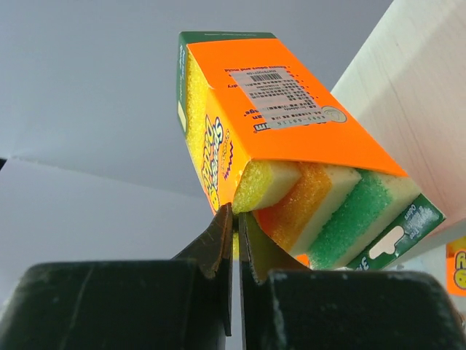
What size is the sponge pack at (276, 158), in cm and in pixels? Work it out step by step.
Real size ~ 15.0 cm
Opposite edges: (179, 55), (363, 249)
Size in the image = sqrt((363 - 179)**2 + (249 - 55)**2) = 267 px
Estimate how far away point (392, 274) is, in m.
0.033
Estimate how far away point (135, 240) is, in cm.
69.0
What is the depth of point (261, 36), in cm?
19.1
